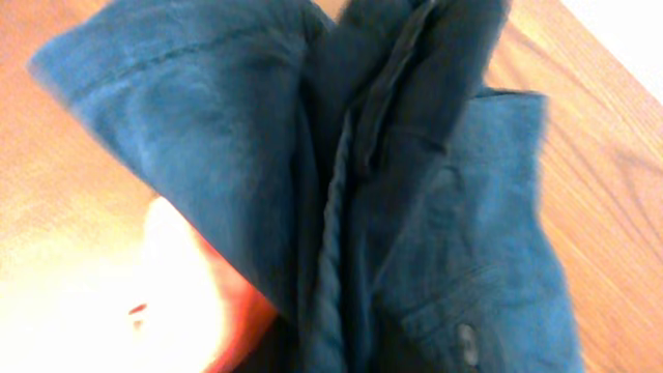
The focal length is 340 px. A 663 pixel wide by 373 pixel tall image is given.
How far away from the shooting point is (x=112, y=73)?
213 mm

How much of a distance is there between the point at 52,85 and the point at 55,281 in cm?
12.7

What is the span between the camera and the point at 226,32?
235 mm

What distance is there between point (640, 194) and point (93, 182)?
484 mm

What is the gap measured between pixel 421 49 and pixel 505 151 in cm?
12.0

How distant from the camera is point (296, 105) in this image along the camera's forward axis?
9.29 inches

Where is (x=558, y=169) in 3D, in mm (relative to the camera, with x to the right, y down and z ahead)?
(215, -17, 318)

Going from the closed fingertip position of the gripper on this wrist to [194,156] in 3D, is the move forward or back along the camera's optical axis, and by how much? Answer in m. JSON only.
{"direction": "forward", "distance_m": 0.099}

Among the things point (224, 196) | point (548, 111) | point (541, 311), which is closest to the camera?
point (224, 196)

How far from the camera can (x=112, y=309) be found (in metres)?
0.210

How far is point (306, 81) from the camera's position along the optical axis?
25.0 centimetres

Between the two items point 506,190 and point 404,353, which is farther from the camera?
point 506,190

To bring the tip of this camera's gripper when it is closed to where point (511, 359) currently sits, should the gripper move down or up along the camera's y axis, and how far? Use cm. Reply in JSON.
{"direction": "down", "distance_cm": 10.2}

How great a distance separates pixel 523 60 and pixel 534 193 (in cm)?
13.3

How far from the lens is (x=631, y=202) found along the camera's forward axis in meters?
0.333

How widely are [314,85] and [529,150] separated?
0.211 m

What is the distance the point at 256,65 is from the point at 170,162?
0.090m

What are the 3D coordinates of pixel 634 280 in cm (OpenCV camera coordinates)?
(28.8, 8.9, 31.8)

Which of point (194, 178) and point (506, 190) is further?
point (506, 190)

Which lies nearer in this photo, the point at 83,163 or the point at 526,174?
the point at 83,163

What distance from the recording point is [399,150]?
0.257 m

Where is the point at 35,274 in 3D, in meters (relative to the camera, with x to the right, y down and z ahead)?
(-0.182, 0.053, 0.203)

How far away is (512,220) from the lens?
0.294 metres

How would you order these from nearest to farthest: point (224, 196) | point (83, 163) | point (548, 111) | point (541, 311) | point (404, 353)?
point (404, 353) < point (224, 196) < point (83, 163) < point (541, 311) < point (548, 111)

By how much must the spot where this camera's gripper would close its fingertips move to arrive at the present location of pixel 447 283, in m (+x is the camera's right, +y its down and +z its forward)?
(0.089, 0.041, 0.165)

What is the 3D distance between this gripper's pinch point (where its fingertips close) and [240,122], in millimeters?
146

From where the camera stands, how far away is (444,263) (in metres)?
0.265
